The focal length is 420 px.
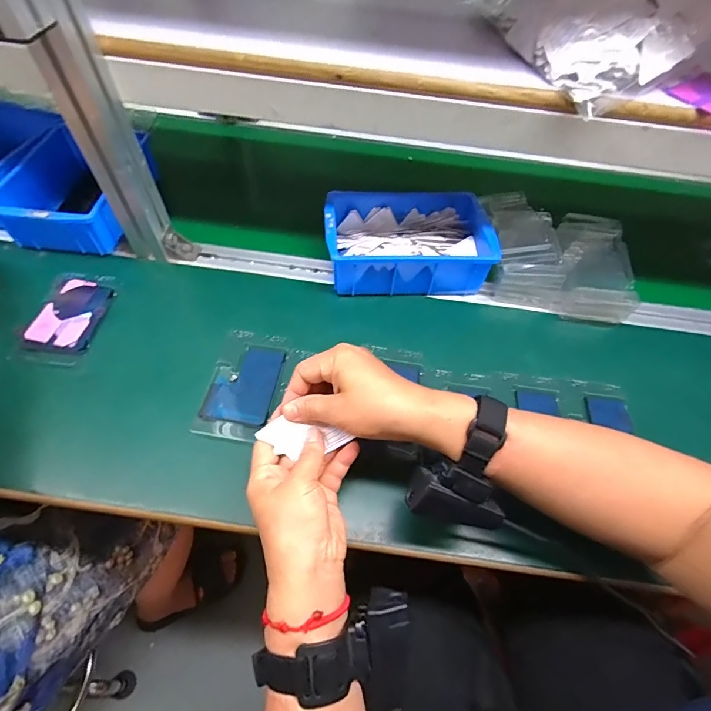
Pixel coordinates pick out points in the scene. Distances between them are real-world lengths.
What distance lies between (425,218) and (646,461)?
0.380m

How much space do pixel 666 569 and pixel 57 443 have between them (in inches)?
21.12

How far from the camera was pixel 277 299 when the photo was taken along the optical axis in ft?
1.655

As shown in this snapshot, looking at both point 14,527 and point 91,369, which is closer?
point 91,369

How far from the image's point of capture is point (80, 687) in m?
0.778

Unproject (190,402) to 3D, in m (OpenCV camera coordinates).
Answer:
(-0.178, 0.050, 0.448)

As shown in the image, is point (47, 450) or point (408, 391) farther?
point (47, 450)

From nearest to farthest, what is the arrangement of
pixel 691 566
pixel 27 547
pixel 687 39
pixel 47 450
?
pixel 691 566, pixel 687 39, pixel 47 450, pixel 27 547

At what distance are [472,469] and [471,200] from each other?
1.212 feet

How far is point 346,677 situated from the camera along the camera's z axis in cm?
28.4

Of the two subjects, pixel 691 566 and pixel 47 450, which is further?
pixel 47 450

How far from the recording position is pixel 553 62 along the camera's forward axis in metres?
0.362

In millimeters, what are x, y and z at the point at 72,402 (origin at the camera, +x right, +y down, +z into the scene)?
(-293, 49, 431)

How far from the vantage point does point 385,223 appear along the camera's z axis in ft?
1.857

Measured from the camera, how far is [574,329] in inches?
20.18

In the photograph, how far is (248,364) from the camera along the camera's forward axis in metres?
0.450

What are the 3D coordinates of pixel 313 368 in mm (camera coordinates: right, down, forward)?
(-35, 11, 343)

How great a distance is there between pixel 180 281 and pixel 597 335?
0.522 m

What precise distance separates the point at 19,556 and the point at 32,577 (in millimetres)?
28

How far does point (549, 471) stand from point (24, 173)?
0.675m

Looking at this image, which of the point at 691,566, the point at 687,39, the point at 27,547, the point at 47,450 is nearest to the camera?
the point at 691,566

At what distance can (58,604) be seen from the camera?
19.77 inches

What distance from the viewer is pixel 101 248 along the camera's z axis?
516mm
